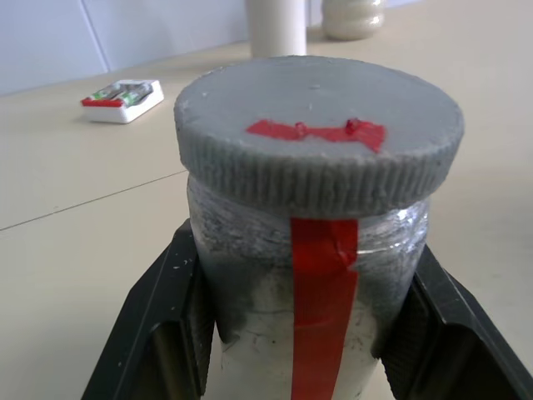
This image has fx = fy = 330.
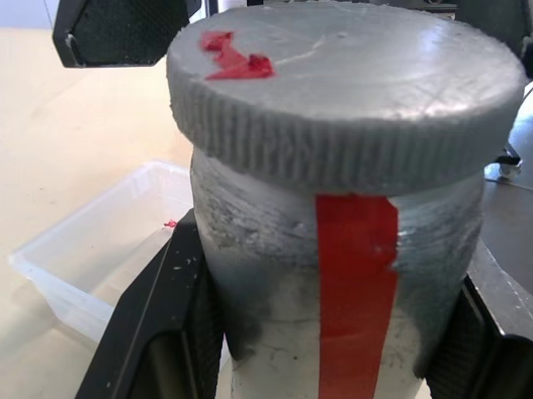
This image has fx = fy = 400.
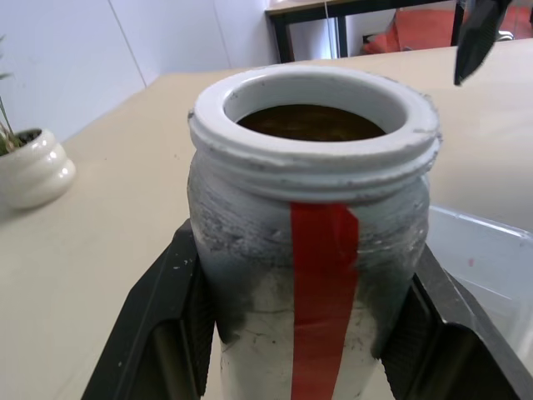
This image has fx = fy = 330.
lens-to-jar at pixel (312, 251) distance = 5.3 cm
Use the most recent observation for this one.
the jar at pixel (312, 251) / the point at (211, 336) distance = 3.9 cm
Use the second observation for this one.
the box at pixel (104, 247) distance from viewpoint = 25.5 cm
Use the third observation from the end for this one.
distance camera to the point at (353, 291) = 5.6 cm
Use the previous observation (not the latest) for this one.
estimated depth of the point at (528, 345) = 5.5 cm
